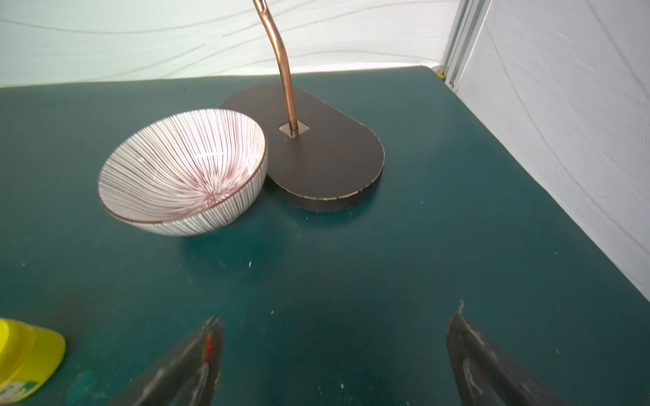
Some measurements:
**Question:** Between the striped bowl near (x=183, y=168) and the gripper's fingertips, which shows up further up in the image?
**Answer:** The striped bowl near (x=183, y=168)

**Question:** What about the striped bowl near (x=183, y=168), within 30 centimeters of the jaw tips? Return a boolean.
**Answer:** True

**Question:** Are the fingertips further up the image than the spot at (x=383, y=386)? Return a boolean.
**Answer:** True

